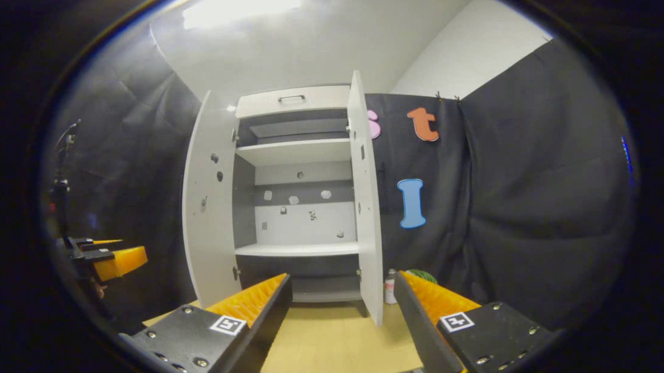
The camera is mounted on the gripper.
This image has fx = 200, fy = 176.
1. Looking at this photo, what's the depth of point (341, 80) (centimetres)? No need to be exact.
256 centimetres or so.
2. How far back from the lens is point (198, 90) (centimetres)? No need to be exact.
It's roughly 208 centimetres from the lens.
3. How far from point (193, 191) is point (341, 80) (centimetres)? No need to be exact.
284 centimetres or so.
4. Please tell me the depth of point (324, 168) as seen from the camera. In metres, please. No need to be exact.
Estimated at 1.03 metres.
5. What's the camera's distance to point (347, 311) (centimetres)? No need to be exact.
Estimated at 72 centimetres.
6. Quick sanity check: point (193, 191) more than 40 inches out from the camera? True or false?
False
